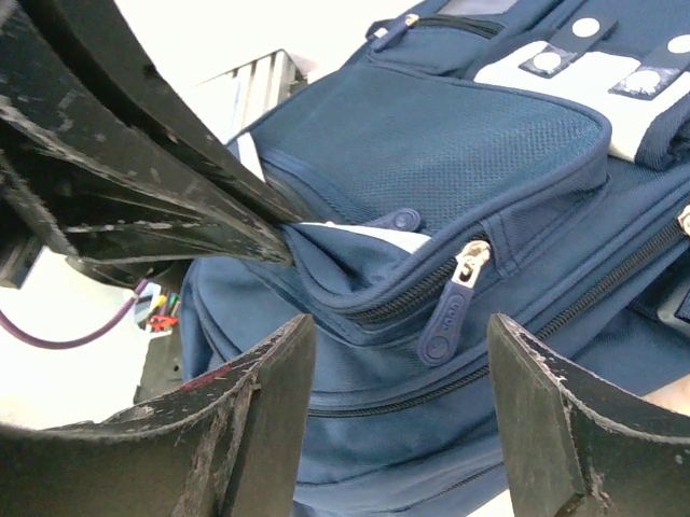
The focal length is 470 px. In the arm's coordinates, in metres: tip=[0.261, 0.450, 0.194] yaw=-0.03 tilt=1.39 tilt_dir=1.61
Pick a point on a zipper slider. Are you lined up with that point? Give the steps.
Zipper slider: at (438, 344)
Going straight down, the gripper lands at: (416, 339)
Error right in the image ≈ 0.008 m
Error up in the image ≈ -0.002 m
Image right, in the arm's axes = (cos(yaw), sin(yaw)) = (cos(-0.03), sin(-0.03)) = (1.000, -0.030)
Image up, in the arm's axes = (-sin(yaw), cos(yaw)) = (0.030, 1.000)
Move = error right * image right + error up * image up = 0.008 * (1.000, -0.030) + (-0.002) * (0.030, 1.000) = (0.008, -0.002) m
Goal = tip + move = (0.261, 0.450) + (0.008, -0.002) = (0.269, 0.448) m
Length of the move = sqrt(0.008^2 + (-0.002)^2) = 0.008 m
Lined up (within 0.02 m)? 0.008 < 0.02, so yes
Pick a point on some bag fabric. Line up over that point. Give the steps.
Bag fabric: at (495, 145)
Going straight down, the gripper lands at: (416, 339)
Error right in the image ≈ 0.033 m
Error up in the image ≈ 0.085 m
Image right, in the arm's axes = (cos(yaw), sin(yaw)) = (cos(-0.03), sin(-0.03)) = (1.000, -0.030)
Image up, in the arm's axes = (-sin(yaw), cos(yaw)) = (0.030, 1.000)
Move = error right * image right + error up * image up = 0.033 * (1.000, -0.030) + 0.085 * (0.030, 1.000) = (0.036, 0.084) m
Goal = tip + move = (0.261, 0.450) + (0.036, 0.084) = (0.297, 0.534) m
Length of the move = sqrt(0.036^2 + 0.084^2) = 0.091 m
Lined up before moving (within 0.02 m)? 0.091 >= 0.02, so no
